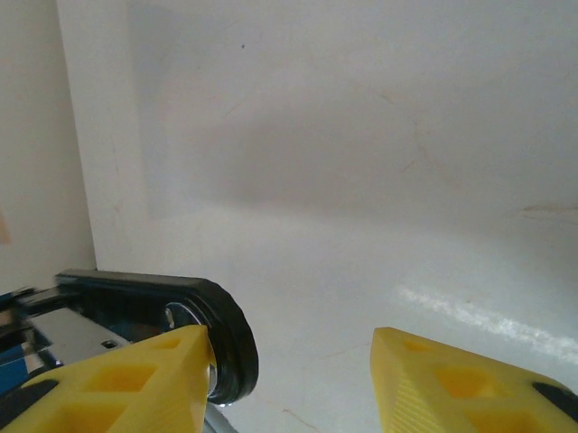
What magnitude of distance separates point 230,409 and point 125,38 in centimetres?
34.6

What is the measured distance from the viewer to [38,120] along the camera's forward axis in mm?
581

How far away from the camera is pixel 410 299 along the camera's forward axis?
5.52 inches

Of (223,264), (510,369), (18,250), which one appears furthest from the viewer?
(18,250)

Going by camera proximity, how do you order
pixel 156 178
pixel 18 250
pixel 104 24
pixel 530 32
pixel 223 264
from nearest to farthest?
1. pixel 530 32
2. pixel 223 264
3. pixel 156 178
4. pixel 104 24
5. pixel 18 250

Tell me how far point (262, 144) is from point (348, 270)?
8.3 centimetres

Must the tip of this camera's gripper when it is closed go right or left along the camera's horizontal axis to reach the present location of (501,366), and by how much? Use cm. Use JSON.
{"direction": "right", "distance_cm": 4.1}

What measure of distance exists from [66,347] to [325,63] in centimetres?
14.7

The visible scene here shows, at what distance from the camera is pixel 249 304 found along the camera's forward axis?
0.236m

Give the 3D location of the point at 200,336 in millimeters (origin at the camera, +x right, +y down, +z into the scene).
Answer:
(-21, 28, 83)

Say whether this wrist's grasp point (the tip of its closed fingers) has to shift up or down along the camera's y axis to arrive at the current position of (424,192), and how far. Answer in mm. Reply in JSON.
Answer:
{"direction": "up", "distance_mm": 42}

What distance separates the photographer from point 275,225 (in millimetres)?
200

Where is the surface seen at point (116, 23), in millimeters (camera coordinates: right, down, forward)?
(-166, -188, 341)

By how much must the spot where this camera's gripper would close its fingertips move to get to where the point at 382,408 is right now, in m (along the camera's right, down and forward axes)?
(0.022, 0.013, -0.009)

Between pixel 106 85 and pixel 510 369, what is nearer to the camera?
pixel 510 369

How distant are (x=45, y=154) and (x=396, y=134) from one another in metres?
0.649

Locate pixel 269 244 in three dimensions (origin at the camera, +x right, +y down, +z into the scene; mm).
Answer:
(-10, 17, 207)

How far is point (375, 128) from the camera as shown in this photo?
139mm

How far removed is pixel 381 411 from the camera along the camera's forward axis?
8.7 centimetres

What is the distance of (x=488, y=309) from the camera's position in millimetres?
117

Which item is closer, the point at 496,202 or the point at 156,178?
the point at 496,202

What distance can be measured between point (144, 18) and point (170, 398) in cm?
31.1

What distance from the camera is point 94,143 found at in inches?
19.16

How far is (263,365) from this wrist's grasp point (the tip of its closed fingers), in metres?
0.160

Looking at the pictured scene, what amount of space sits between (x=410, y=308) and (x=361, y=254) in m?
0.030

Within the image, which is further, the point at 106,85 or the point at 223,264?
the point at 106,85

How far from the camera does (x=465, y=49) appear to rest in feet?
0.358
